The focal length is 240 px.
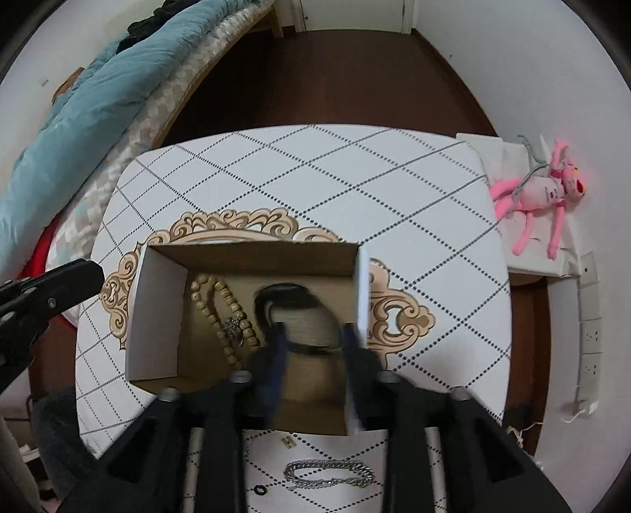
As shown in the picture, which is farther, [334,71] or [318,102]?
[334,71]

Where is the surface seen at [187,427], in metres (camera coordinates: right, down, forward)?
(-0.043, 0.055, 0.061)

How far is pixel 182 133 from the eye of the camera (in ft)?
3.077

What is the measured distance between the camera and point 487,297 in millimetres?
191

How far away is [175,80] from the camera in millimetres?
407

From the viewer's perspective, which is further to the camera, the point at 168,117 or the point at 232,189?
the point at 168,117

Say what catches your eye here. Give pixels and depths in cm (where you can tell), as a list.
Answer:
- black bracelet (292,316)
- open cardboard box (158,308): 18.1 cm
- table (316,178): 24.6 cm
- silver chain (327,474)
- beaded bracelet (221,312)

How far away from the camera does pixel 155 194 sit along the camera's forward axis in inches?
10.69

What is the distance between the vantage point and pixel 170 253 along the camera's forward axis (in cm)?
18.3

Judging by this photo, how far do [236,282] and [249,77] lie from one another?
1399 mm

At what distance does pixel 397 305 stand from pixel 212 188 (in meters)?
0.237

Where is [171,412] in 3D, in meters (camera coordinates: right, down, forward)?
(-0.044, 0.045, 0.056)

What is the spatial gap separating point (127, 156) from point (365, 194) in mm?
456

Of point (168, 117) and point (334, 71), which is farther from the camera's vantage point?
point (334, 71)

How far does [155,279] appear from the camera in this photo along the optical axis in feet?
0.586

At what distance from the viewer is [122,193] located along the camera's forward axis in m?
0.287

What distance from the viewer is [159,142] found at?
42.8 centimetres

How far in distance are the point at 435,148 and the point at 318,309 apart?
0.769ft
